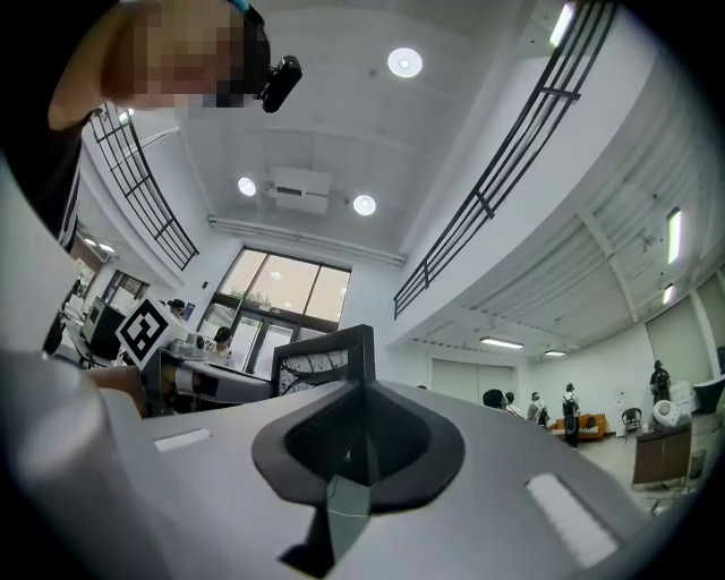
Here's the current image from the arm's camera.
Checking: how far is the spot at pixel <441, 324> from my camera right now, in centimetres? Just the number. 300
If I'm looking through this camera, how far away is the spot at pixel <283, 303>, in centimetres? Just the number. 415
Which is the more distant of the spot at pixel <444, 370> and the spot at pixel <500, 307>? spot at pixel <444, 370>
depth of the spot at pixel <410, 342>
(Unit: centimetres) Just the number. 407
